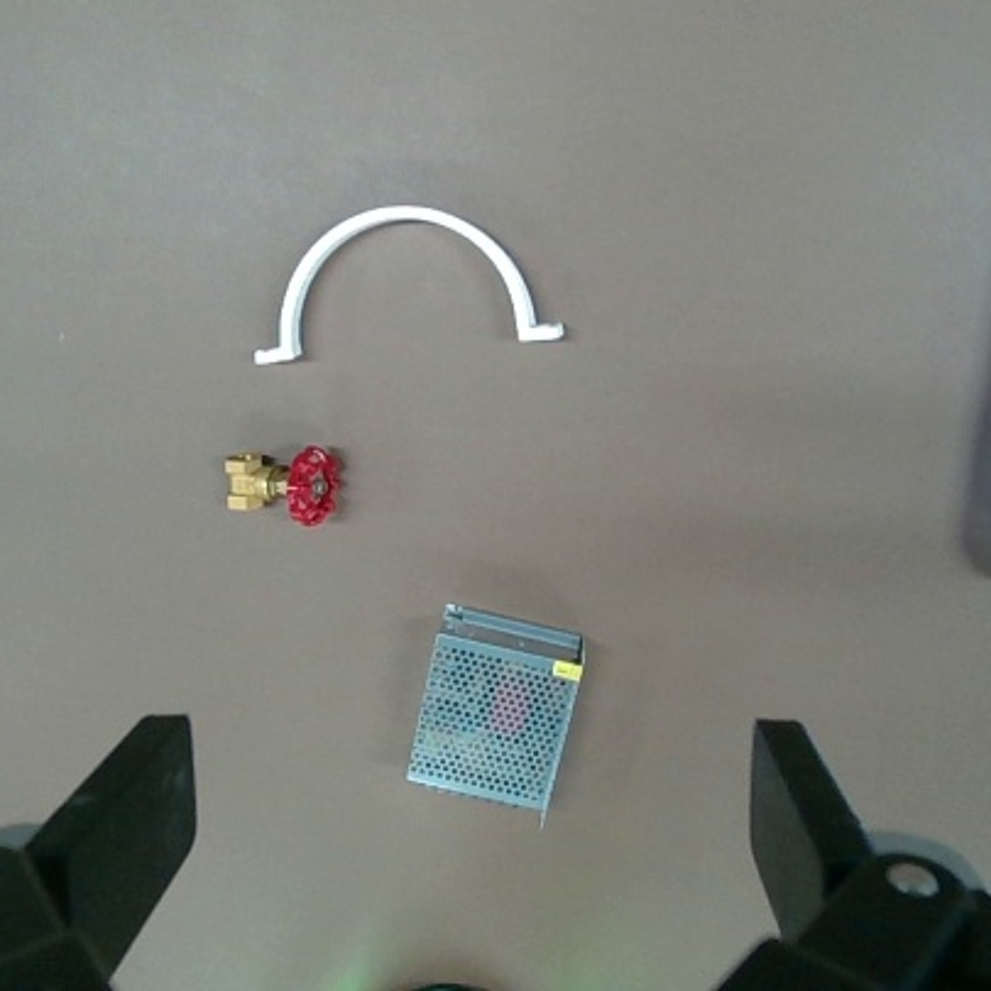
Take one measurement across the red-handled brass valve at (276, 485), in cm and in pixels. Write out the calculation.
Real size ≈ 7.2 cm
Opposite edges: (231, 485), (338, 485)
Apparent size = 338 - 231 = 107 px
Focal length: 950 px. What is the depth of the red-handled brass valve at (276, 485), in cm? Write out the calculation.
Depth = focal length * real size / apparent size = 950 * 7.2 / 107 = 63.9 cm
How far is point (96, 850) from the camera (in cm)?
11.7
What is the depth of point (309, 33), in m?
0.60
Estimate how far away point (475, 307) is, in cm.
62.6
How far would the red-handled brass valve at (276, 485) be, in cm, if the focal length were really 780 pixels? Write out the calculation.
Depth = focal length * real size / apparent size = 780 * 7.2 / 107 = 52.5 cm
